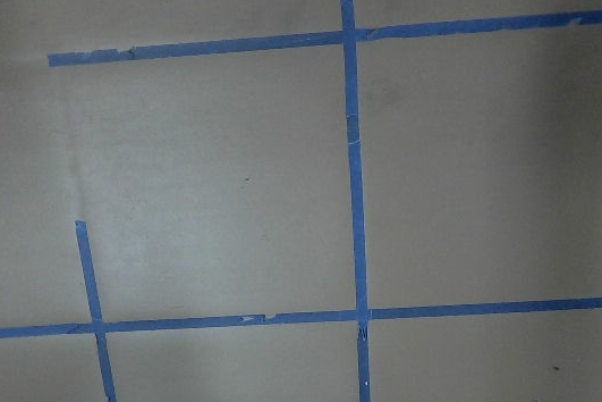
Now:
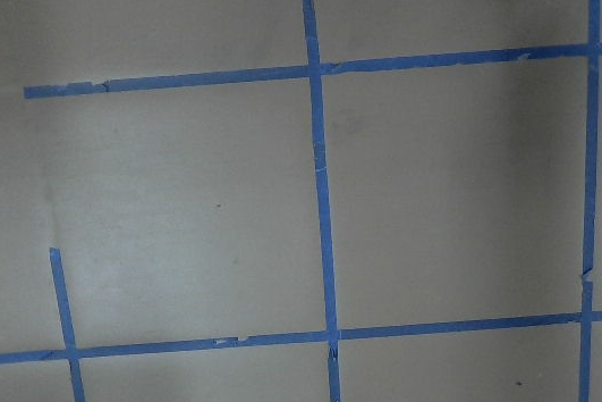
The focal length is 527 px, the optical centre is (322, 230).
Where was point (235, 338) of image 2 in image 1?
[262, 316]
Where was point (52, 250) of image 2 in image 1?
[78, 223]
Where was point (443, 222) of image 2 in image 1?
[482, 198]
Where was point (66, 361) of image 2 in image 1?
[92, 335]
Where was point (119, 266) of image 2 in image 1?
[145, 240]
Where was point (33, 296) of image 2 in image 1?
[59, 270]
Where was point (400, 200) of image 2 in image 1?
[437, 175]
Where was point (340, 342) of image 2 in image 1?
[370, 322]
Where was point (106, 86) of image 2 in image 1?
[131, 54]
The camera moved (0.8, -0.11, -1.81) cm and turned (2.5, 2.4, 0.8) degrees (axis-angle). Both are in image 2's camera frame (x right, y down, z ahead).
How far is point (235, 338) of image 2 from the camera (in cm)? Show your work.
In image 1: (262, 316)
Lens distortion: small
With the camera's turn undone = (262, 316) rotated by (-2.5, -2.4, -0.8) degrees = (240, 341)
Parallax in x = 240 − 235 = 5 px, too small to triangulate
Depth ≈ 49.6 cm
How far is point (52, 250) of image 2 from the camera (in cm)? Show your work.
In image 1: (78, 223)
Lens distortion: small
With the camera's turn undone = (78, 223) rotated by (-2.5, -2.4, -0.8) degrees = (51, 250)
Parallax in x = 51 − 52 = -1 px, too small to triangulate
Depth ≈ 47.8 cm
